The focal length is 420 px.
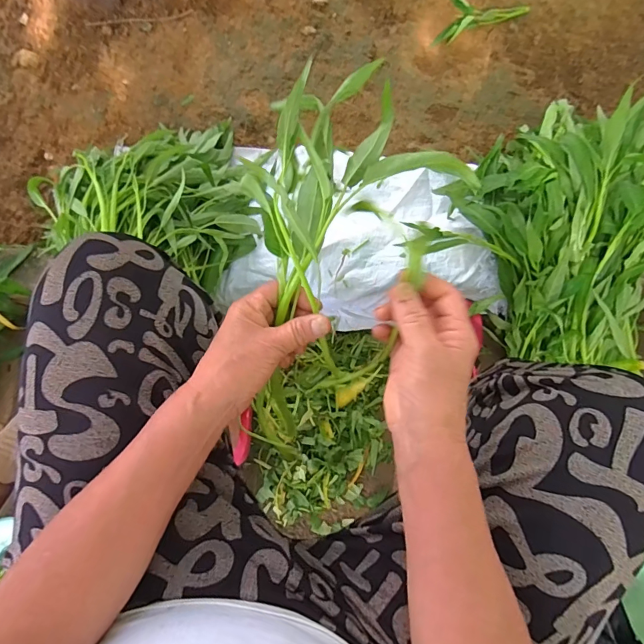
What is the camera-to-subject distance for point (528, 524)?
0.314 metres

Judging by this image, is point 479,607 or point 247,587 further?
point 247,587

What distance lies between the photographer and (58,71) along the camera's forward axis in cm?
86.5

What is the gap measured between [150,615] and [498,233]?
0.611 metres

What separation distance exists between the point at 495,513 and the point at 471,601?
0.217 ft

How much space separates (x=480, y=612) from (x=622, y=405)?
0.585 ft

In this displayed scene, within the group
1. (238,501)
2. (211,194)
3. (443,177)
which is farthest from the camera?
(443,177)

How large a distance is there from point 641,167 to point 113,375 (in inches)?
29.33

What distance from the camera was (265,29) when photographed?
36.51 inches

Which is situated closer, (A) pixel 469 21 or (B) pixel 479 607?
(B) pixel 479 607

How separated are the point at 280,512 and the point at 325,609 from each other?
42.5cm

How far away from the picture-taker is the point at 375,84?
2.944ft

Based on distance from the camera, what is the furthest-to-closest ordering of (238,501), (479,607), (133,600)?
(238,501) → (133,600) → (479,607)

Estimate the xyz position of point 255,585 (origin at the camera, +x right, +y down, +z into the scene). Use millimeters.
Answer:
(-52, 206, 334)

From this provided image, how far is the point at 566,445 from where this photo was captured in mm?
317

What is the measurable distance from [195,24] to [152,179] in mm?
540

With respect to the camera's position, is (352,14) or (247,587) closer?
(247,587)

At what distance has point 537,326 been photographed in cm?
67.8

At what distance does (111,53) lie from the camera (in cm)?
87.4

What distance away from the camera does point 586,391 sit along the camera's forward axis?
1.090ft

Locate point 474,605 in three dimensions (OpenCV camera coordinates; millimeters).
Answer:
(99, 184, 281)

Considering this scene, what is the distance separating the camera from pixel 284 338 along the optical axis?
0.334 m

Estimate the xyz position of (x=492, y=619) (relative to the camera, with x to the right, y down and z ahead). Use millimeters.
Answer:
(110, 191, 278)
